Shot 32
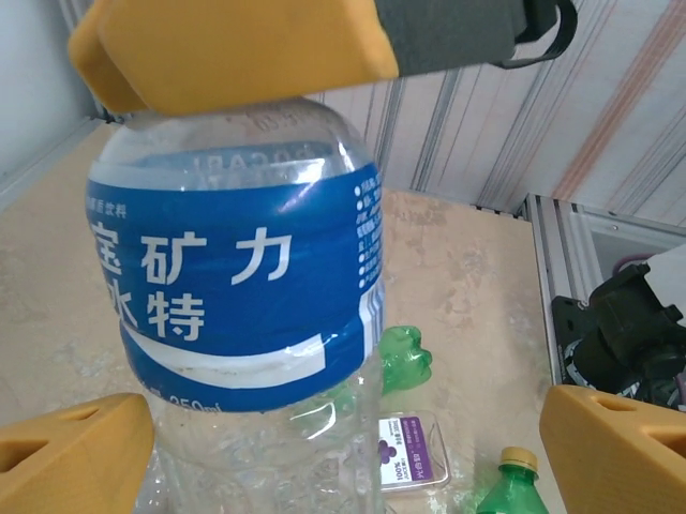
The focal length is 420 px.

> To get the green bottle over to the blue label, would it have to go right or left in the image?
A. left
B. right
A
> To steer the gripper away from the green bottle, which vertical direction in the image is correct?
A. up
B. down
A
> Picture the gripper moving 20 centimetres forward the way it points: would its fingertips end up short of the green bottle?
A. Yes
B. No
B
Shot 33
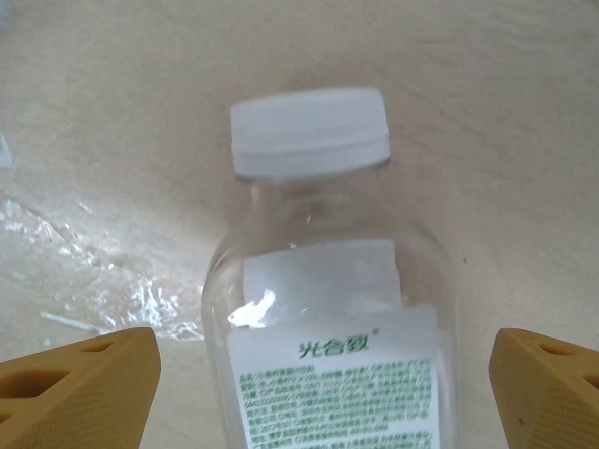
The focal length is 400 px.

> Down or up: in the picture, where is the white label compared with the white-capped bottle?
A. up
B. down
B
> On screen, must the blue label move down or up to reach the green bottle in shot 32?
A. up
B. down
B
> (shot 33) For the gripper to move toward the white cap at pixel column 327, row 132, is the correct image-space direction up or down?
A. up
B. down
A
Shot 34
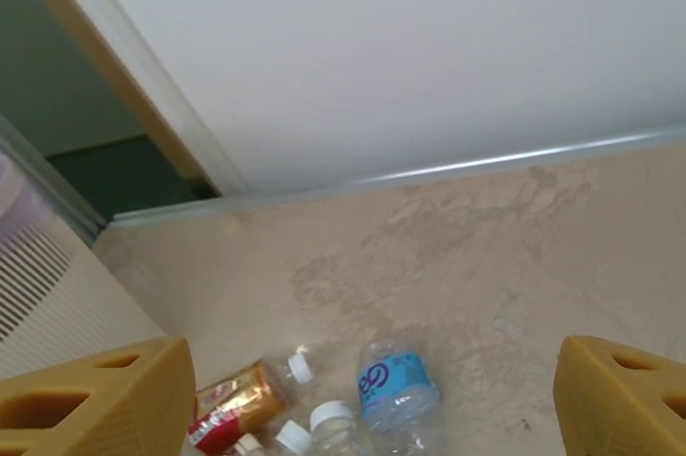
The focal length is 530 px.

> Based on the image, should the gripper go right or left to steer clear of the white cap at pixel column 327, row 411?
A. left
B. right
B
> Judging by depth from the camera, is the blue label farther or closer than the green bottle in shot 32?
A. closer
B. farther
A
